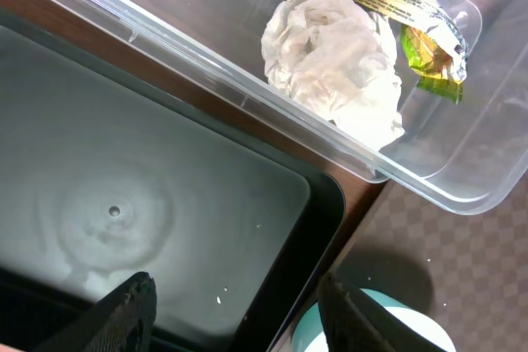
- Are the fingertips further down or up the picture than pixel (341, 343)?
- up
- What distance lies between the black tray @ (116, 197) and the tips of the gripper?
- 159 millimetres
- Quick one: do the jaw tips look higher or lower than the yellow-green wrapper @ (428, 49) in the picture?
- lower
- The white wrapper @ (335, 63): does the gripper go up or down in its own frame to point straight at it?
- up
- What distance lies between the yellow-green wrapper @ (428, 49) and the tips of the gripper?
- 186 millimetres
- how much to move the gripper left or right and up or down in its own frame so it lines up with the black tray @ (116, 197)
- left 85 millimetres, down 42 millimetres
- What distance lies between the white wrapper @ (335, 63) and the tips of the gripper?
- 132 millimetres
